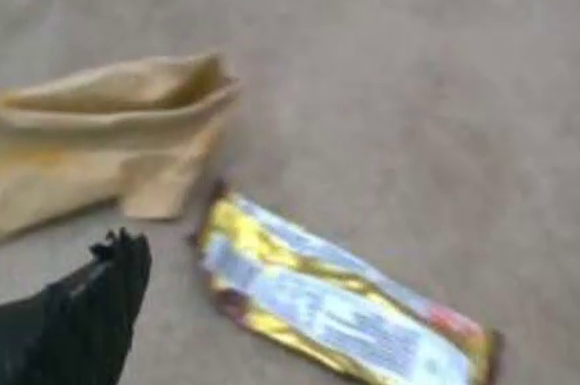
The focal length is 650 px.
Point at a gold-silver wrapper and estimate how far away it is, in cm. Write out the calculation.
Location: (347, 306)
Edges: (315, 363), (368, 264)
Span in pixels = sqrt((368 - 315)^2 + (363 - 264)^2) = 112 px
Actual span ≈ 6.9 cm
Depth = focal length * actual span / span in pixels = 650 * 6.9 / 112 = 40.0 cm
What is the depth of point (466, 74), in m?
0.580
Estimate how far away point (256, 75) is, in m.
0.527
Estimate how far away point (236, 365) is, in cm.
38.4
